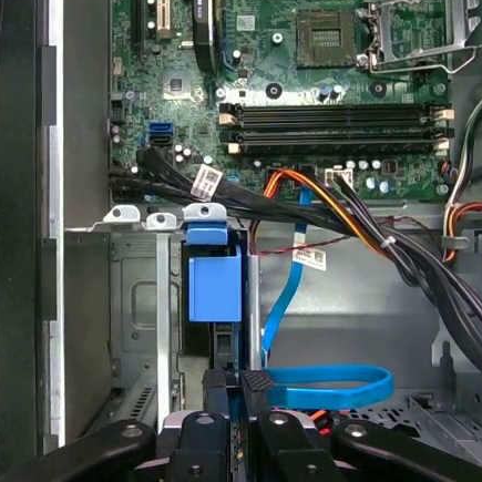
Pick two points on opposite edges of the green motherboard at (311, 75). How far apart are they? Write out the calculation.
True span ≈ 24.4 cm
Edge pixels: (112, 75), (447, 75)
Span in pixels = 447 - 112 = 335 px
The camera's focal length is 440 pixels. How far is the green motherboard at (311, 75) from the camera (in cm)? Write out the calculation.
Depth = focal length * true span / span in pixels = 440 * 24.4 / 335 = 32.0 cm
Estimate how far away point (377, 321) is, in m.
0.33
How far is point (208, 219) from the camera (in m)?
0.18
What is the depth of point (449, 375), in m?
0.32
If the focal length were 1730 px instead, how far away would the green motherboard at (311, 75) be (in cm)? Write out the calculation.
Depth = focal length * true span / span in pixels = 1730 * 24.4 / 335 = 126.0 cm
